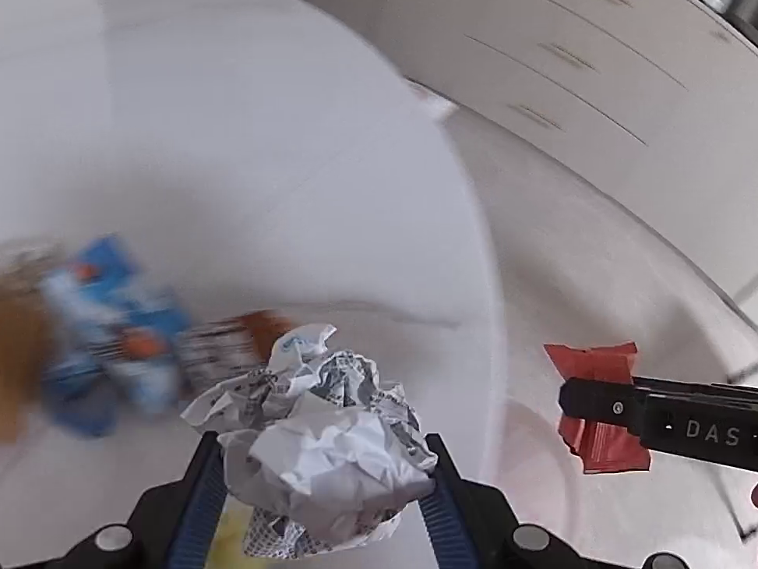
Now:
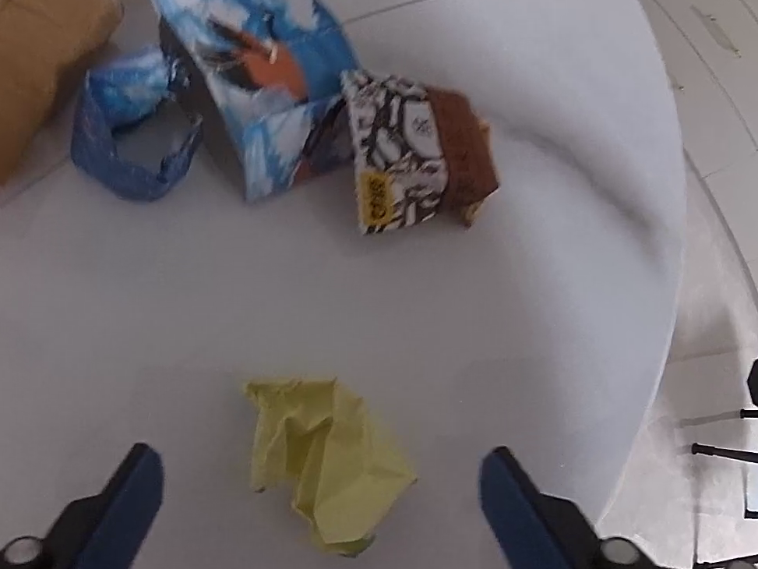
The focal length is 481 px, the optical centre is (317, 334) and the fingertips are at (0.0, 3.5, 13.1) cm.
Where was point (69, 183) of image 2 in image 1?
[53, 434]
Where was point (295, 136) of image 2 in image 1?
[171, 379]
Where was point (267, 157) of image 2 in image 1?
[156, 398]
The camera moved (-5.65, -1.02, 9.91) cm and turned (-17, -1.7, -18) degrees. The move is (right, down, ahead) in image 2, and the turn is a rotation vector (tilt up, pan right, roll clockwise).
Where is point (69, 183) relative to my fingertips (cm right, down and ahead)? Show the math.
Match in image 1: (53, 434)
Lens distortion: too large to triangulate
Depth by eye: about 13.9 cm
Right of the camera: about -8.2 cm
Down from the camera: about -5.0 cm
From the fingertips = (right, down, depth) - fingertips = (-8.2, -5.0, 13.9) - (0.0, 3.5, 13.1) = (-8.2, -8.5, 0.8) cm
Is that point where the fingertips would close? no
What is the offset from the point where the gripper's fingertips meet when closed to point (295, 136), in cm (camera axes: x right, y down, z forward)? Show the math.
Match in image 1: (171, 379)
Lens distortion: too large to triangulate
Depth by eye: about 13.6 cm
Right of the camera: about -0.7 cm
Down from the camera: about -6.0 cm
From the fingertips = (right, down, depth) - fingertips = (-0.7, -6.0, 13.6) - (0.0, 3.5, 13.1) = (-0.7, -9.5, 0.5) cm
Is that point where the fingertips would close? no
